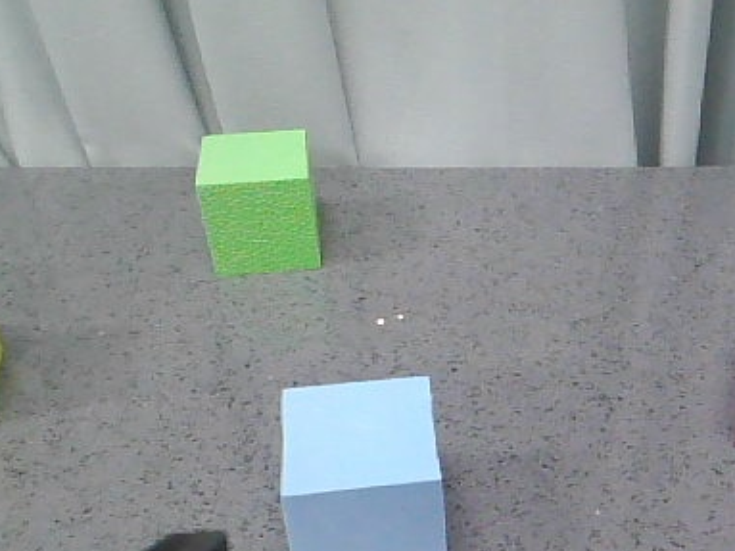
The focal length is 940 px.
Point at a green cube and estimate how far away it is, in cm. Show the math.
Position in the image: (254, 181)
Edges: (250, 133), (263, 271)
Apparent size = sqrt((263 - 250)**2 + (271 - 133)**2) = 139 px
Actual size ~ 8.1 cm
Depth = focal length * actual size / apparent size = 940 * 8.1 / 139 = 54.8 cm
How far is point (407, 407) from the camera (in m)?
0.38
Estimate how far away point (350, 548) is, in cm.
36.2
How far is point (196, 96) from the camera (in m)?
0.63
